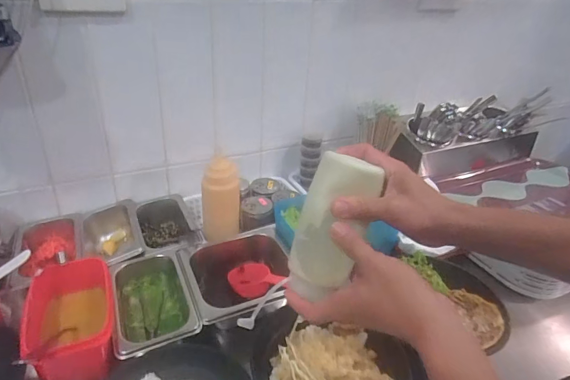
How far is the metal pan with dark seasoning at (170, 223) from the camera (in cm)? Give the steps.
Edge pixels: (139, 229), (192, 216)
Physical size ≈ 10.3 cm
Size in pixels = sqrt((192 - 139)^2 + (229 - 216)^2) = 55 px
Focal length ≈ 380 px
Depth = focal length * physical size / size in pixels = 380 * 10.3 / 55 = 71.2 cm
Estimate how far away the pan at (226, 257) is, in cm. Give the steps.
Edge pixels: (187, 285), (286, 253)
Physical size ≈ 17.0 cm
Size in pixels = sqrt((286 - 187)^2 + (285 - 253)^2) = 104 px
Depth = focal length * physical size / size in pixels = 380 * 17.0 / 104 = 62.1 cm
